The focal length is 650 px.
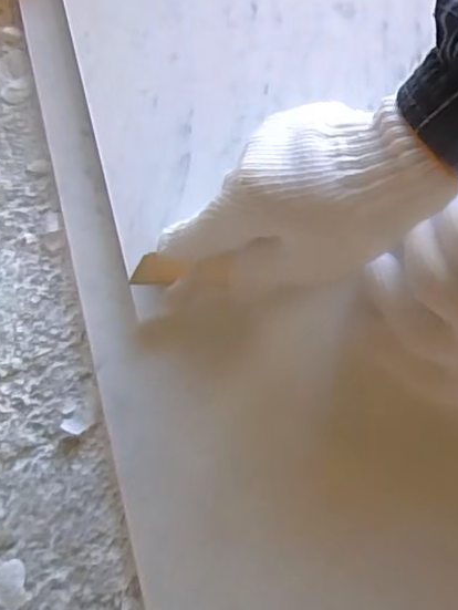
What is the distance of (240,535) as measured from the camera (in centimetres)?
35.2

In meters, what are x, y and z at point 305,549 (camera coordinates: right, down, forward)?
(0.040, 0.112, 0.348)

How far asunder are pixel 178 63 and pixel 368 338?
0.21 m

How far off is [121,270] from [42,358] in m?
0.06

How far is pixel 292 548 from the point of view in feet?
1.15

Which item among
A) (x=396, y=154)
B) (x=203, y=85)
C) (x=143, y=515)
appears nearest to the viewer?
(x=396, y=154)

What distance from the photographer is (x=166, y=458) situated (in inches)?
14.36

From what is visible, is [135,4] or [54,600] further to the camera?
[135,4]

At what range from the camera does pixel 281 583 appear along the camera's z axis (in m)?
0.34

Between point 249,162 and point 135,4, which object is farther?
point 135,4

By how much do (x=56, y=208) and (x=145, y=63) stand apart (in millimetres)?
106

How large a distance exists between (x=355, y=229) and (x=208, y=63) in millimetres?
180

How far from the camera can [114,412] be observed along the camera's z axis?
0.37 m

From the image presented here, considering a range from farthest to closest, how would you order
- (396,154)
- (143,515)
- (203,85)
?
1. (203,85)
2. (143,515)
3. (396,154)

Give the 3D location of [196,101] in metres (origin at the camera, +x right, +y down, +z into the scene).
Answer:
(-0.020, -0.128, 0.395)

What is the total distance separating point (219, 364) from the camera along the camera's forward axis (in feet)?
1.22

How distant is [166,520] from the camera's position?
0.36 metres

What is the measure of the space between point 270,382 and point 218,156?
0.13 metres

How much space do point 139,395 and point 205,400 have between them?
0.03m

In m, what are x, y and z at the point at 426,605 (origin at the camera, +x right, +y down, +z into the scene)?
(0.094, 0.133, 0.331)

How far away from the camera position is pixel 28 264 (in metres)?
0.41

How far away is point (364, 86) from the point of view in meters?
0.38
